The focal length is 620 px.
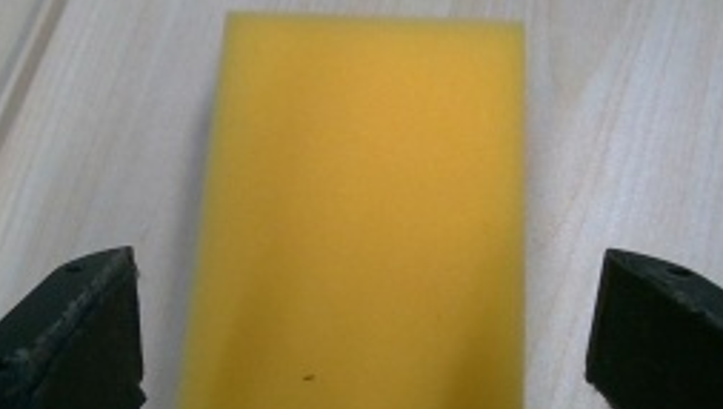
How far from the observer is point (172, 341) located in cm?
15.7

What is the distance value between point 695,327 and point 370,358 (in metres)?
0.06

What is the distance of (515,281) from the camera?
0.431 ft

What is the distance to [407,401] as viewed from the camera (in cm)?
12.2

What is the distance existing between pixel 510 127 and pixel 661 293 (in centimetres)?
6.5

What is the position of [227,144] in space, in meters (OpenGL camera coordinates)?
(-0.030, 0.013, -0.137)

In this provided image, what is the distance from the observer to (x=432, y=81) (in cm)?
14.3

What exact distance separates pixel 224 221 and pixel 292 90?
34mm

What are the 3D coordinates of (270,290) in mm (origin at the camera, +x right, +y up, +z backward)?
(-19, -18, -127)

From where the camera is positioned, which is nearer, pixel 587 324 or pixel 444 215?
pixel 444 215

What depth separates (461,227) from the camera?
0.13 meters

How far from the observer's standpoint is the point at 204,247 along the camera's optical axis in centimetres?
13.0

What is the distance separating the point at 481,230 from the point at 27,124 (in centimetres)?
13.2

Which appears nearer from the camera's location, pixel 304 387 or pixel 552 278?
pixel 304 387

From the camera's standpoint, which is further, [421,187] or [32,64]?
[32,64]

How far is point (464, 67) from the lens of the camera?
145mm

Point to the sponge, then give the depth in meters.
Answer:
(364, 258), 0.130 meters

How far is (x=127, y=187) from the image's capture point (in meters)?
0.17
